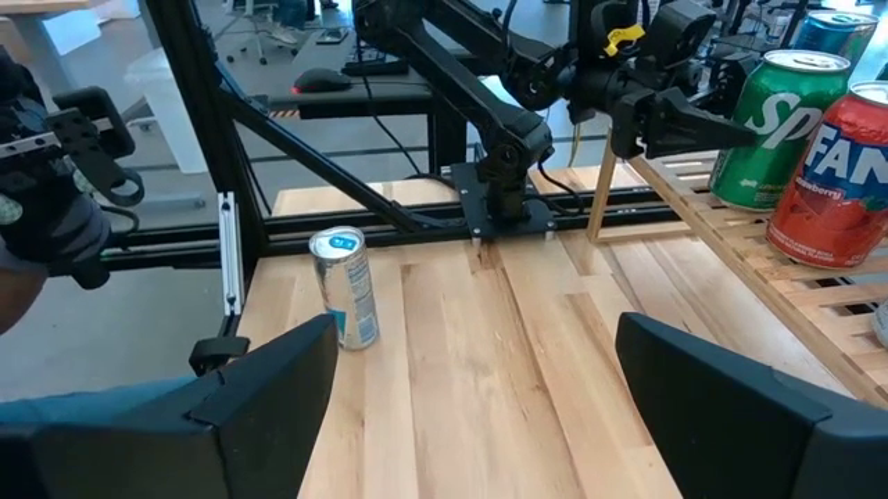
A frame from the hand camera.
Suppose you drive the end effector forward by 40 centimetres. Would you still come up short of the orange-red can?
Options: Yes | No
No
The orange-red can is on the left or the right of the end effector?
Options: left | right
right
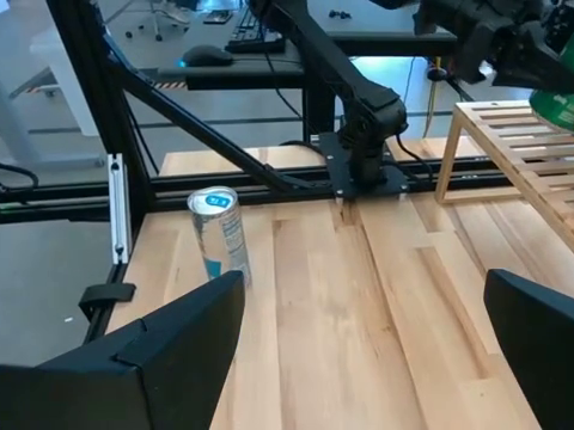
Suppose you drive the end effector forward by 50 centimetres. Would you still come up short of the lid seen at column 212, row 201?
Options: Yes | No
No
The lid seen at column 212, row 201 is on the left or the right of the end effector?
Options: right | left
left
